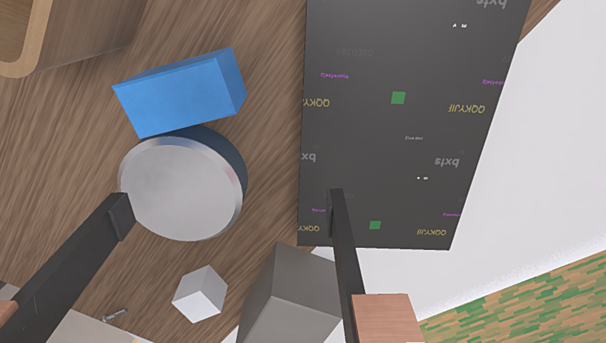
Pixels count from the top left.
From the viewpoint of this photo, the block seen at (183,93) is 0.18 m away.
The distance between the lens and the book seen at (399,113) is 0.20 m.
The scene depth at the bolt seen at (108,316) is 0.32 m.
The can seen at (185,183) lies at roughly 0.22 m from the camera.
Measured point to point, the book seen at (399,113) and the block seen at (183,93) are 0.13 m apart.
